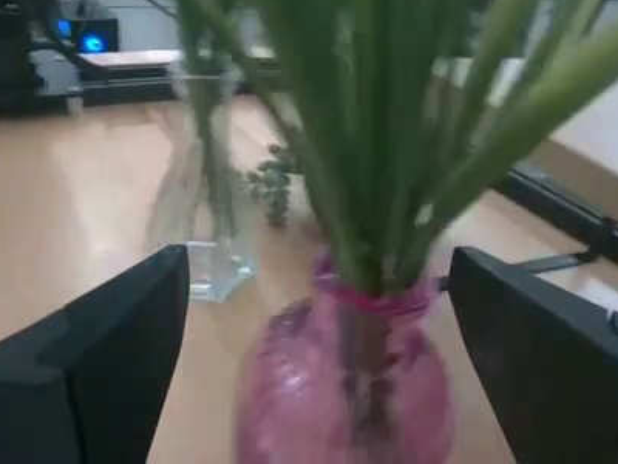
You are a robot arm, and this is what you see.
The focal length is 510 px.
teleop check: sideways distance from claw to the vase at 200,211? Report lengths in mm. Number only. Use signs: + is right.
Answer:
-56
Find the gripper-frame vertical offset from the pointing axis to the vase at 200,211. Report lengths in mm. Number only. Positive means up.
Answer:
-60
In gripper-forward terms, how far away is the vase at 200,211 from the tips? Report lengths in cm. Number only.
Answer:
16.5
